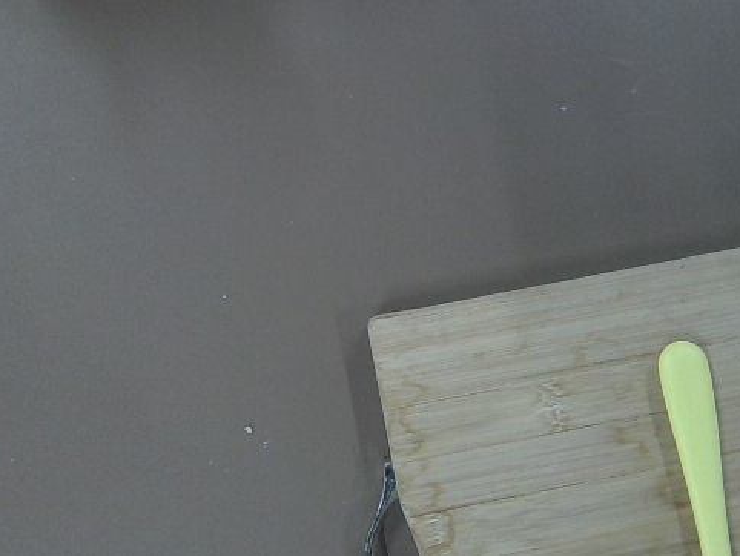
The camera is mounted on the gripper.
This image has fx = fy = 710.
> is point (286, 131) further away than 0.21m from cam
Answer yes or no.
yes
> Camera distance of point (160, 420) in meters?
0.319
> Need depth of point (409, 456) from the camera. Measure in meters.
0.302
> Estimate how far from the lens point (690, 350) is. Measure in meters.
0.301
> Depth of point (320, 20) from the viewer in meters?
0.346
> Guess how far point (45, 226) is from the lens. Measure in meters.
0.332
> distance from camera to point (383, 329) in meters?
0.310
